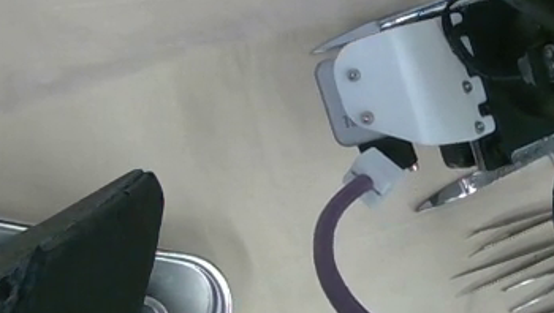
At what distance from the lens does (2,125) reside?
0.42m

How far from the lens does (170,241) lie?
430 millimetres

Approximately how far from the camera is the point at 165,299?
1.399 ft

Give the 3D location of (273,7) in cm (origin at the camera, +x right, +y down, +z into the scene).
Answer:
(-0.2, -9.9, 44.8)

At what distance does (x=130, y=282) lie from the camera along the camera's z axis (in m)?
0.14

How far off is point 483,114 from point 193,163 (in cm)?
19.2

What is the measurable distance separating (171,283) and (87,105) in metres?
0.12

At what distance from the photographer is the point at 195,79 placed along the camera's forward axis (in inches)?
17.28

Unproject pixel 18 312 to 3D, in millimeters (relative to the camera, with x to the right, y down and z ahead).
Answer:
(-32, 20, 93)

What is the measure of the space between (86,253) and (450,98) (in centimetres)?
22.5

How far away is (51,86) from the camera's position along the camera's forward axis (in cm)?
42.9

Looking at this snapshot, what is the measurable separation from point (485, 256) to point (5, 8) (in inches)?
13.47

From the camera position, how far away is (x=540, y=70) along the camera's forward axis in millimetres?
285

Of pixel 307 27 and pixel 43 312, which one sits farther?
pixel 307 27

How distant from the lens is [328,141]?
1.460 feet

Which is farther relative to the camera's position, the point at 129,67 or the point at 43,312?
the point at 129,67

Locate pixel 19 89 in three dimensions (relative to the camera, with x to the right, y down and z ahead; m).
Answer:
(-0.152, -0.041, 0.426)

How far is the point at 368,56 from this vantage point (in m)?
0.29

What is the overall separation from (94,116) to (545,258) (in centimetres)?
30.9

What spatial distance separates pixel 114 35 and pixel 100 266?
33.7 cm
